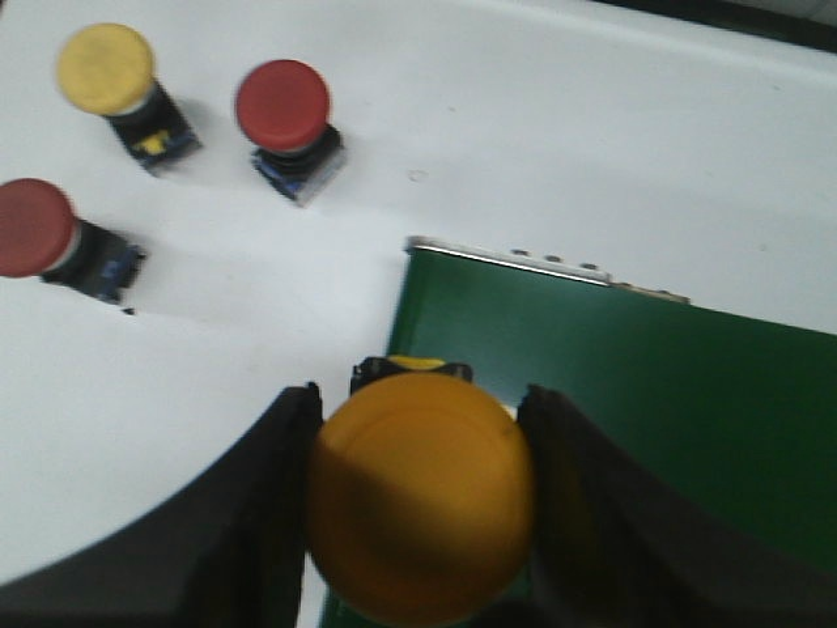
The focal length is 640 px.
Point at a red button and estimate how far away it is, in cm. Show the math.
Position in the image: (283, 105)
Opposite edges: (236, 105), (328, 105)
Size in pixels = 328 − 236 = 92 px
Actual size ≈ 3.6 cm
Distance from the camera = focal length × actual size / size in pixels = 640 × 3.6 / 92 = 25.0 cm
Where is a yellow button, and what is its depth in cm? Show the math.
Position in the image: (106, 62)
Opposite edges: (58, 69), (153, 69)
Size in pixels = 153 − 58 = 95 px
Actual size ≈ 3.6 cm
Distance from the camera = focal length × actual size / size in pixels = 640 × 3.6 / 95 = 24.3 cm
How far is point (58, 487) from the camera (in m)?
0.295
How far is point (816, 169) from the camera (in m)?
0.338
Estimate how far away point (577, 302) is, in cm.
25.1
